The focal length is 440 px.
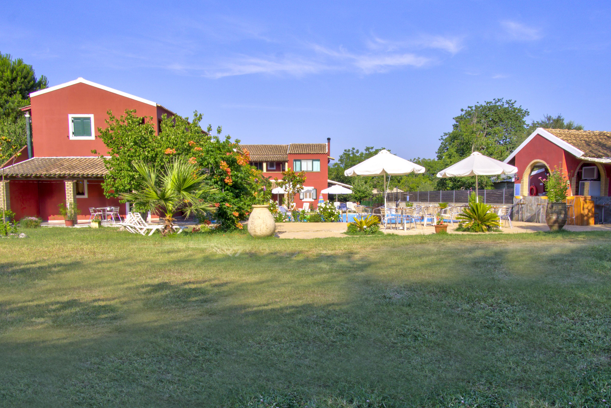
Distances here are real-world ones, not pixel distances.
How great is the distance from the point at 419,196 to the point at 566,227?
19.4m

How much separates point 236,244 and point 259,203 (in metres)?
3.98

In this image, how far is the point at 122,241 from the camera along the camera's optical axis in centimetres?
1271

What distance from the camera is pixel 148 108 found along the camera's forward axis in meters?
20.6

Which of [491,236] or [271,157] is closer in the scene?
[491,236]

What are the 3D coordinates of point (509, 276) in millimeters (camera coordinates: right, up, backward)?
(3222, -1153, -6888)

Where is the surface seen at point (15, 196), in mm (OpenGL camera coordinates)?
(-12991, 342, -20282)

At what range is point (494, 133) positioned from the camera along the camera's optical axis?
164 feet

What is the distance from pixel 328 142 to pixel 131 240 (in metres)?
31.4

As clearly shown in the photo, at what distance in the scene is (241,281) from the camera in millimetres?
7193

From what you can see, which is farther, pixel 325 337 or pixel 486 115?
pixel 486 115

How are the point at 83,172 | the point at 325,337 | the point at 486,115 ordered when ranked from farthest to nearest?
the point at 486,115, the point at 83,172, the point at 325,337

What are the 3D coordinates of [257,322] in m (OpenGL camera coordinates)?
(-0.53, -1.30, -4.88)

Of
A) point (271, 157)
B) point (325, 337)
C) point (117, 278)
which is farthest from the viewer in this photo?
point (271, 157)

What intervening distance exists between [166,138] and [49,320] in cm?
1032

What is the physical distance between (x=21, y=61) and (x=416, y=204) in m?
26.3

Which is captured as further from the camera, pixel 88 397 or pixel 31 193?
pixel 31 193

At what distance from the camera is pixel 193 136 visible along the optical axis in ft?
49.5

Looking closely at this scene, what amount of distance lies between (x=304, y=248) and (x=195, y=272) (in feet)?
11.2

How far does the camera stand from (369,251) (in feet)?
33.5

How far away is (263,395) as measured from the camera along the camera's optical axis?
10.3ft

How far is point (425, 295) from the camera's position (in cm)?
584

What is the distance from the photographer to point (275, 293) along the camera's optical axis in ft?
20.5
